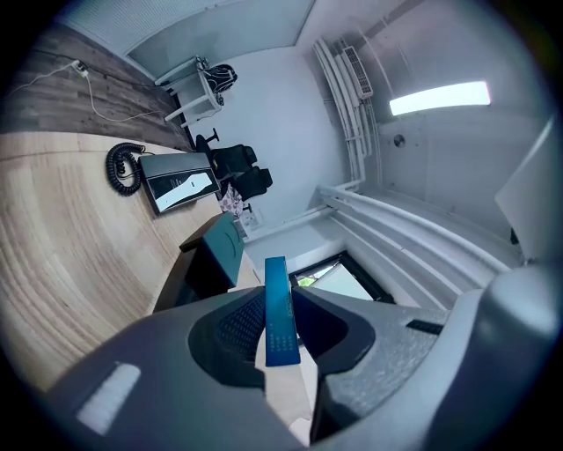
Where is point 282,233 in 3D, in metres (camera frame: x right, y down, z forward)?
(0.037, 0.191, 2.557)

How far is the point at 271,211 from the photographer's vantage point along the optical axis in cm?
266.6

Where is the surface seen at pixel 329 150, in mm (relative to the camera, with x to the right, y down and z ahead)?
(981, -1494, 2395)

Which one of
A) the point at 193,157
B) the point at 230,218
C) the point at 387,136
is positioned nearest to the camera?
the point at 193,157

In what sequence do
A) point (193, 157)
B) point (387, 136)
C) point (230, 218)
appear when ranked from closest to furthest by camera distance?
point (193, 157) → point (230, 218) → point (387, 136)

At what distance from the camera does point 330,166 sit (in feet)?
8.316

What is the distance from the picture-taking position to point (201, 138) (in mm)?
1369

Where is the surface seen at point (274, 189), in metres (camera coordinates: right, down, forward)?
(-0.132, -0.659, 2.505)

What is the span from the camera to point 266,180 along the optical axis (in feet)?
7.596

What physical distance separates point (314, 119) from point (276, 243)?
8.067 feet

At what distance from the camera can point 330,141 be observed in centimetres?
232.8

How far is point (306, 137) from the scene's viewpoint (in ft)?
7.314

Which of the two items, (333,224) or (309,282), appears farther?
(333,224)

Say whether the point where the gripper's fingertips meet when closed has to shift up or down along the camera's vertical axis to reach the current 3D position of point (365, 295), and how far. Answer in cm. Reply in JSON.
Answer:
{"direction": "down", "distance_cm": 81.6}

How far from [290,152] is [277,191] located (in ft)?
2.542

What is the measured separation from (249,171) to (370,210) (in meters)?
1.943

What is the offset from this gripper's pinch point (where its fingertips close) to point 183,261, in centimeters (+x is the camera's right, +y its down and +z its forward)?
(-19.9, 1.9, 11.1)

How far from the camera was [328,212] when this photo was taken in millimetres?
2352

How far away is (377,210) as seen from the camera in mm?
1250

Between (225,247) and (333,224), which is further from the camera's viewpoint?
(333,224)

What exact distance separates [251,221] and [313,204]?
138.8 centimetres

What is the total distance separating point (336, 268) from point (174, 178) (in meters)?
2.113

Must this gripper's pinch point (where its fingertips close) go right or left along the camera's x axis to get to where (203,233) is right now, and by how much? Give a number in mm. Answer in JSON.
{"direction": "left", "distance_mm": 177}

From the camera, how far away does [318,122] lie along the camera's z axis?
2148 millimetres

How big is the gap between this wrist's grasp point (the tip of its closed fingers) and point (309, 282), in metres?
2.074

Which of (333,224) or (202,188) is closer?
(202,188)

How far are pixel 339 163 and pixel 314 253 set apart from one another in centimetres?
199.3
